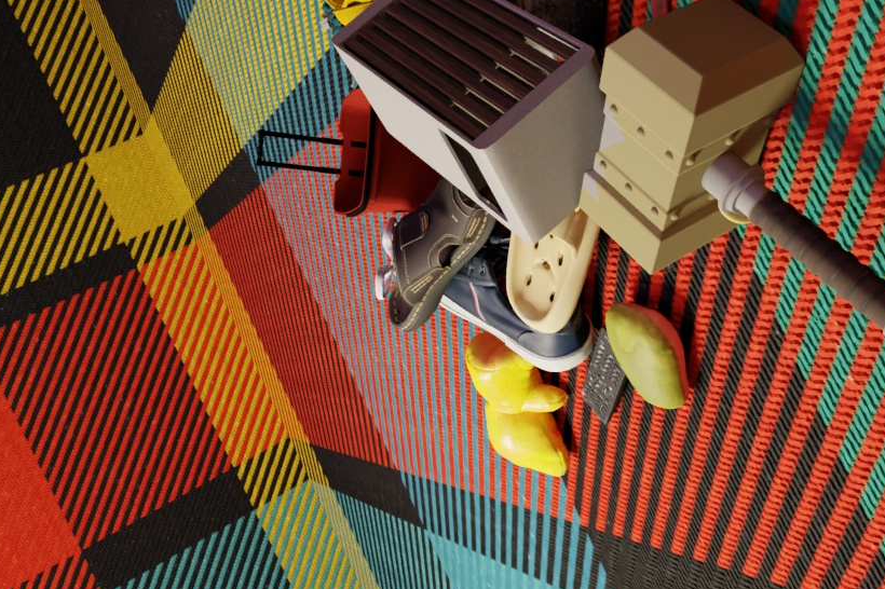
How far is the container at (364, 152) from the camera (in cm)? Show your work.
Edges: (259, 134), (439, 180)
Physical size across the view ≈ 20.7 cm
Size in the image = √((439 - 259)² + (180 - 134)²) = 186 px
Focal length ≈ 990 px
Depth = focal length · physical size / size in the image = 990 · 20.7 / 186 = 110.2 cm
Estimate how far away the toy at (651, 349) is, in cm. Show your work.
Edges: (622, 303), (675, 409)
Physical size across the view ≈ 11.2 cm
Size in the image = √((675 - 622)² + (409 - 303)²) = 119 px
Depth = focal length · physical size / size in the image = 990 · 11.2 / 119 = 93.2 cm
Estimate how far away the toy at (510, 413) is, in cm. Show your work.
Edges: (500, 339), (542, 473)
Physical size across the view ≈ 17.3 cm
Size in the image = √((542 - 500)² + (473 - 339)²) = 140 px
Depth = focal length · physical size / size in the image = 990 · 17.3 / 140 = 122.3 cm
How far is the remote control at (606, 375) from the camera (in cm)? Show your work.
Edges: (605, 329), (591, 408)
Physical size across the view ≈ 8.5 cm
Size in the image = √((605 - 591)² + (408 - 329)²) = 80 px
Depth = focal length · physical size / size in the image = 990 · 8.5 / 80 = 105.2 cm
